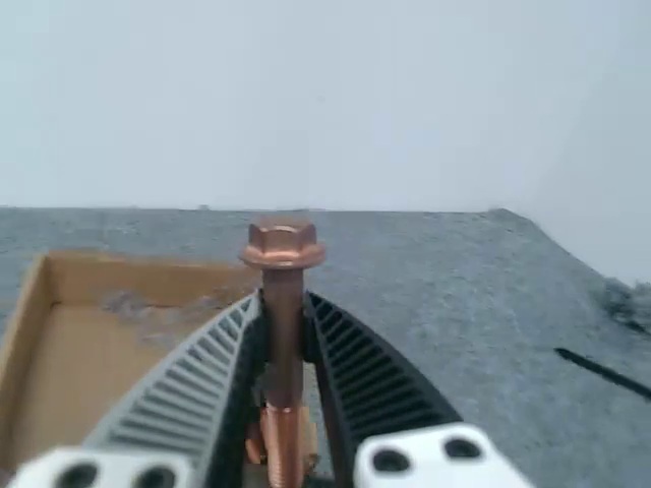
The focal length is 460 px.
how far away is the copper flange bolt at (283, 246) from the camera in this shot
11.0 centimetres
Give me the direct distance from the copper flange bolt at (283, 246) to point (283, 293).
1.1 centimetres
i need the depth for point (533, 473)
28.5 centimetres
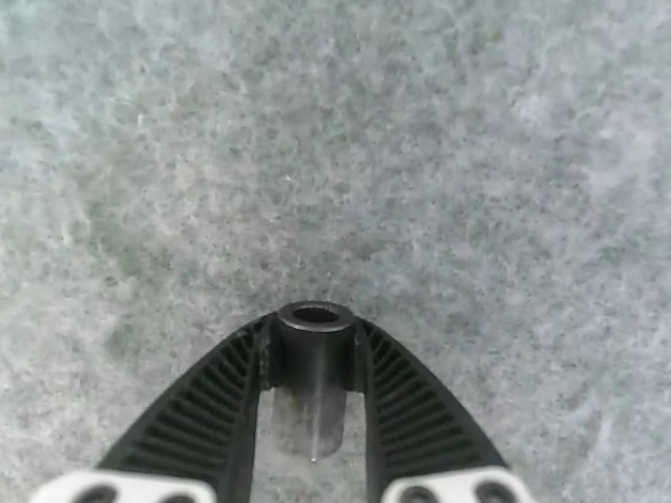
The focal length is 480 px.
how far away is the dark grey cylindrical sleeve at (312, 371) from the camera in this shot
11.2 centimetres
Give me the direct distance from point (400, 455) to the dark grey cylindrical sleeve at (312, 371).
3.4 centimetres
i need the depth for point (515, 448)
13.1 centimetres
